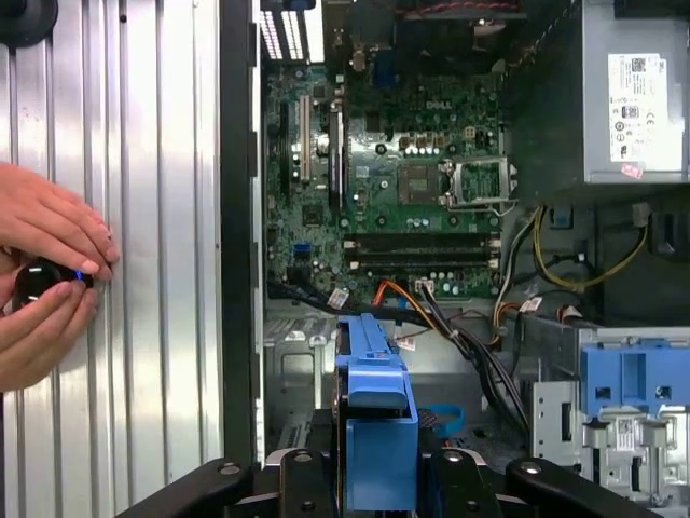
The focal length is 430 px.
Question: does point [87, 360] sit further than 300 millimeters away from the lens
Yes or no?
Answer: yes

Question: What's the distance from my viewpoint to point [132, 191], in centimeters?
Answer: It's 46 centimeters away.

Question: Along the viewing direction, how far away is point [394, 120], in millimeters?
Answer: Depth: 446 millimeters.

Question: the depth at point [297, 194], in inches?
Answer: About 17 inches from the camera.

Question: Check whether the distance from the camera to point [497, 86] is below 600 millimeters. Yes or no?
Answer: yes

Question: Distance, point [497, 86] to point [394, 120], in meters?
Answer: Close to 0.12 meters.

